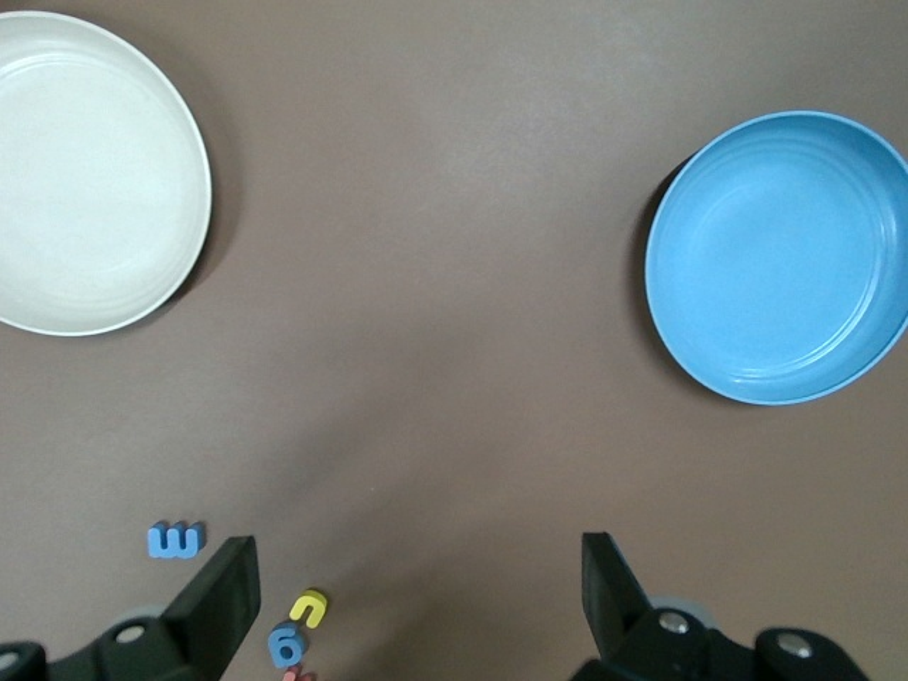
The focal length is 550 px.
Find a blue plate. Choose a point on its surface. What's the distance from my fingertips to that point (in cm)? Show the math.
Where the fingertips would meet: at (421, 542), depth: about 16.4 cm
Blue plate: at (776, 248), depth: about 38.7 cm
Ahead = object depth - fingertip depth = 38.7 - 16.4 = 22.3 cm
Right of the fingertips: about 23.8 cm
Down from the fingertips: about -12.6 cm
Total distance = sqrt(ahead^2 + right^2 + down^2) = sqrt(22.3^2 + 23.8^2 + (-12.6)^2) = 35.0 cm
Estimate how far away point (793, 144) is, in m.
0.372
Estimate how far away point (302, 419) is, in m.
0.400
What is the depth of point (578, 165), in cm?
37.7
